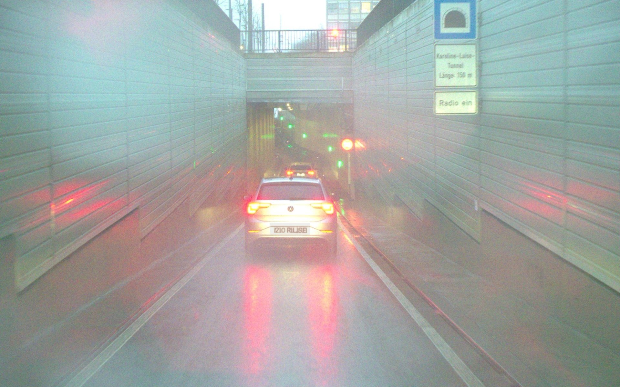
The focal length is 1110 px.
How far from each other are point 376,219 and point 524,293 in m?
2.77

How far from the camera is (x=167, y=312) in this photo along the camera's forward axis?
12.0 m

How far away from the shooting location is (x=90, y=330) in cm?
1022

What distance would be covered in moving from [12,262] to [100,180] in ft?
13.4

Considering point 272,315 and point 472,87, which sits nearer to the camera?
point 472,87

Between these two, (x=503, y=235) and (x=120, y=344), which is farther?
(x=503, y=235)

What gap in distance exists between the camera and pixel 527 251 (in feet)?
41.2

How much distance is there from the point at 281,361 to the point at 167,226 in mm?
3031

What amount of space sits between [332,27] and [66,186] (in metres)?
5.48

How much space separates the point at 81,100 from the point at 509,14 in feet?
20.2

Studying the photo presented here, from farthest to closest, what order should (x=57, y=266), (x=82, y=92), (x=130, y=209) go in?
(x=130, y=209)
(x=82, y=92)
(x=57, y=266)

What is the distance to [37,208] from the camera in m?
9.56

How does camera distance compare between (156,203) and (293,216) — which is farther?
(293,216)

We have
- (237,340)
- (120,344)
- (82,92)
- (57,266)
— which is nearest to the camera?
(120,344)

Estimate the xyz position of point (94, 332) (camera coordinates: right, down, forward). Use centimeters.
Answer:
(-200, 133, 1033)

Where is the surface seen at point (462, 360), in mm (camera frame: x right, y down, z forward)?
(1249, 1367, 8924)

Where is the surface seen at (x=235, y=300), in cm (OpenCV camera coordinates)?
(-125, 190, 1905)

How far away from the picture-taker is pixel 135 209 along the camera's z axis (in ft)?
49.6

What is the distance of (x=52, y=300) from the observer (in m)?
10.1

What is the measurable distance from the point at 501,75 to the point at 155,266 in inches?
235

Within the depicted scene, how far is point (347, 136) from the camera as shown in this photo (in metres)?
15.2

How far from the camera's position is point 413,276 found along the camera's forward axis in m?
15.0

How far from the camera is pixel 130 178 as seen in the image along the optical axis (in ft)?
48.6
